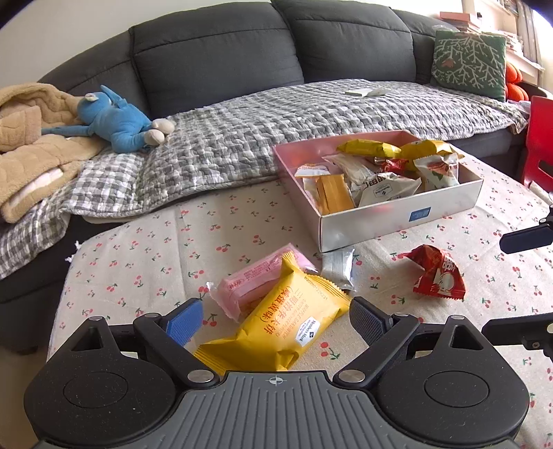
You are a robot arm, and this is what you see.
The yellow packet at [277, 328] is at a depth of 16.1 cm.
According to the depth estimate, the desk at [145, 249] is 31.5 cm from the camera.
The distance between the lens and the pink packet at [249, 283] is 21.9 cm.
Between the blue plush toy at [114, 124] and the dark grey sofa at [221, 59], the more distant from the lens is the dark grey sofa.
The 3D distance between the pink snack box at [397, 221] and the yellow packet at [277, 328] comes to 18.3 cm.
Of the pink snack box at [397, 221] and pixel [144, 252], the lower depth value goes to the pink snack box at [397, 221].
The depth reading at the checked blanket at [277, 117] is 46.7 cm.
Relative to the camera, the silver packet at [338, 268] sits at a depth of 23.1 cm.
